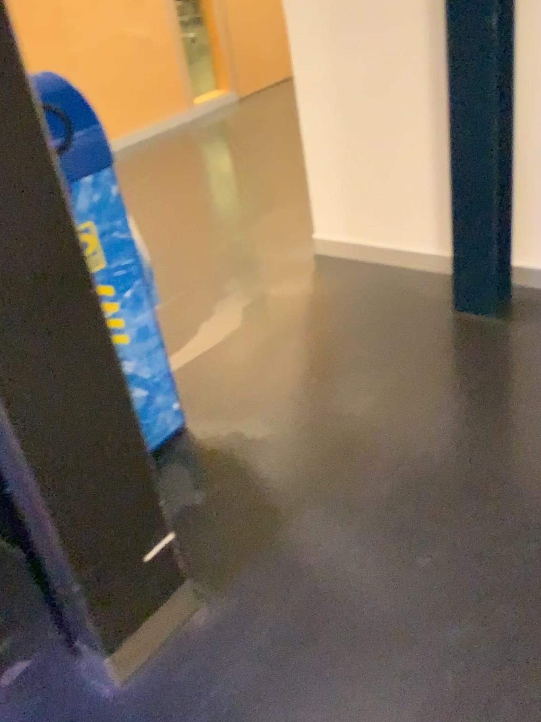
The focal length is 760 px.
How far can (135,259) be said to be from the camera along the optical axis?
2139mm

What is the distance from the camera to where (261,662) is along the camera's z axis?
161cm

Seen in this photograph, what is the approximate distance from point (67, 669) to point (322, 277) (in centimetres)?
195

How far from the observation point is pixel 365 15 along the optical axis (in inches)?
108

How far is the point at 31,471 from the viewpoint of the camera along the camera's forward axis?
134 cm

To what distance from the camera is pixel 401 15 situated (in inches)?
105

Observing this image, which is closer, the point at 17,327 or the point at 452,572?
the point at 17,327

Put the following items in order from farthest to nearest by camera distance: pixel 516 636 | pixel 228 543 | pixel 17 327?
pixel 228 543 → pixel 516 636 → pixel 17 327

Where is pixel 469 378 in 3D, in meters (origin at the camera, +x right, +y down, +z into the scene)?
(0.63, 0.05, 2.37)

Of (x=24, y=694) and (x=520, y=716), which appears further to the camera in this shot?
(x=24, y=694)

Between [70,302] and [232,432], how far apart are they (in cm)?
110

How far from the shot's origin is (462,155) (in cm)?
246

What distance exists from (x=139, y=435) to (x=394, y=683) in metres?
0.75

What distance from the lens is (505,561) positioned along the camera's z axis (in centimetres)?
173

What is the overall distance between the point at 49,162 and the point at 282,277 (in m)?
2.07

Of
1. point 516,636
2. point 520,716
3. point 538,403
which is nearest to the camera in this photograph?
point 520,716

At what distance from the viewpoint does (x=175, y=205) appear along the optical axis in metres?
4.30

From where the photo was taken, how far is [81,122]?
1971 mm

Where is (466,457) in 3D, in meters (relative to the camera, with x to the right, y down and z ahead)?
(0.53, 0.26, 2.06)

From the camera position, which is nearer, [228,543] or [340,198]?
[228,543]

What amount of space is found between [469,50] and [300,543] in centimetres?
154

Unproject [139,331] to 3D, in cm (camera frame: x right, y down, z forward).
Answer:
(-37, -8, 218)

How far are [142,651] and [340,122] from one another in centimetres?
216
